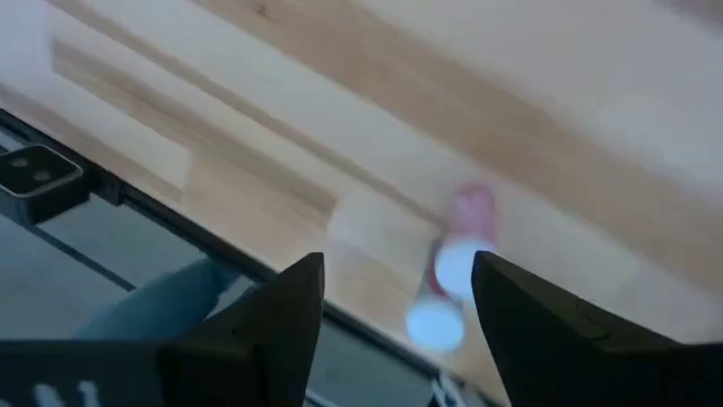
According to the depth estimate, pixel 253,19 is 19 centimeters from the camera.
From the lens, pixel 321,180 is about 22 centimeters away.
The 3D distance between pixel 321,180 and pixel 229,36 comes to 9 centimeters.
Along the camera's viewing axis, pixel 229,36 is 20 centimeters out.
